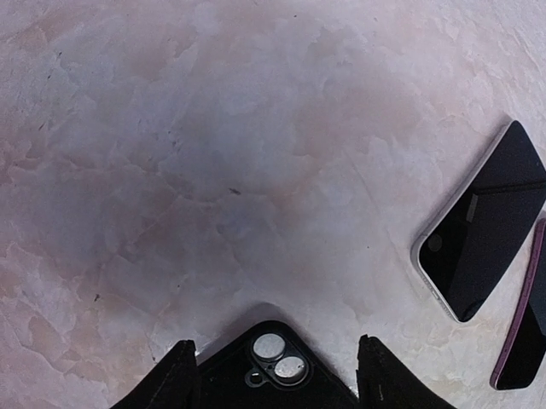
Depth comparison of the spot at pixel x=432, y=299 and the spot at pixel x=223, y=379: the farther is the spot at pixel x=432, y=299.
Straight-line distance, the spot at pixel x=223, y=379 to the spot at pixel x=246, y=202: 9.2 centimetres.
Measured from the camera, the spot at pixel x=159, y=325 is 13.6 centimetres away.
Between the spot at pixel x=268, y=365 and the spot at pixel x=208, y=354, the distance is 3.1 centimetres.
The spot at pixel x=268, y=365 has a depth from the camera of 14.2 centimetres.
